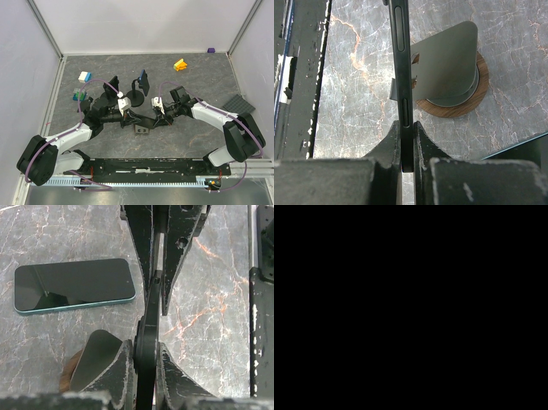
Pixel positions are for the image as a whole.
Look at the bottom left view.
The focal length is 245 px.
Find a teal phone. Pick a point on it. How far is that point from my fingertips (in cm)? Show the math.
Where the fingertips would meet: pixel (149, 348), depth ≈ 14.9 cm
Teal phone: pixel (73, 284), depth ≈ 31.1 cm
Forward = object depth - fingertip depth = 31.1 - 14.9 = 16.2 cm
Right of the fingertips ≈ -9.9 cm
Down from the fingertips ≈ -6.1 cm
Distance = sqrt(forward^2 + right^2 + down^2) = sqrt(16.2^2 + (-9.9)^2 + (-6.1)^2) = 19.9 cm
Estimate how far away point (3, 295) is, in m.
0.292
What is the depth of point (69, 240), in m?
0.353
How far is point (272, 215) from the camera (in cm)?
47.4
